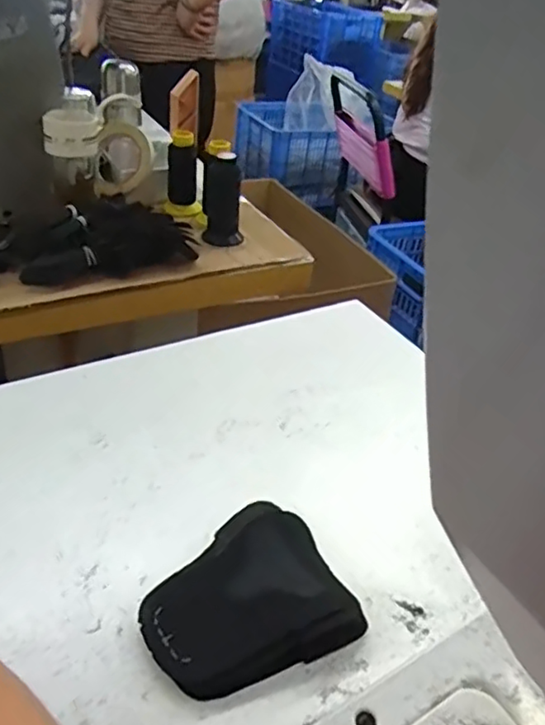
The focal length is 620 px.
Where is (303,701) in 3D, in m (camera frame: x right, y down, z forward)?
(0.019, 0.212, 0.402)

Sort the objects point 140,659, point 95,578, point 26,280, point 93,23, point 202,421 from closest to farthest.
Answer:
point 140,659 → point 95,578 → point 202,421 → point 26,280 → point 93,23

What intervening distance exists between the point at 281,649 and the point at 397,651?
8.5cm

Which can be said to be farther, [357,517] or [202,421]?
[202,421]

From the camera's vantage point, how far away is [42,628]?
420 mm

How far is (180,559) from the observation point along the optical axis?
0.46 metres

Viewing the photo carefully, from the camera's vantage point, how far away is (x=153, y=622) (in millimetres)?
418

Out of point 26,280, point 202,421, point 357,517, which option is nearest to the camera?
point 357,517

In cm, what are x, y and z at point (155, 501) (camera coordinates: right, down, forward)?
(-9.5, 11.2, 51.1)

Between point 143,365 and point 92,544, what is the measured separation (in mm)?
209

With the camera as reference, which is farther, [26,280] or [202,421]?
[26,280]

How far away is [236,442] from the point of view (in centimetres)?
57.4

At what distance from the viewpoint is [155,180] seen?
2.938 feet

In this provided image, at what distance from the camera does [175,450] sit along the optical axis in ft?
1.80

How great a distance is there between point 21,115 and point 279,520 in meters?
0.61

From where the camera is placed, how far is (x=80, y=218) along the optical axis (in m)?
0.72

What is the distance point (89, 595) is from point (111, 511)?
0.07 metres

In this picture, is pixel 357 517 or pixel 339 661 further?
pixel 357 517

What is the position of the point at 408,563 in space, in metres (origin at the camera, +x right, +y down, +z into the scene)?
(0.105, 0.156, 0.494)

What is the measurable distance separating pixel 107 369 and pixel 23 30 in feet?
1.30

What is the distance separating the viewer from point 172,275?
76.1cm

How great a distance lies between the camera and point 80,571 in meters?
0.45

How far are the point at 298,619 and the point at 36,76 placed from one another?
2.149 feet
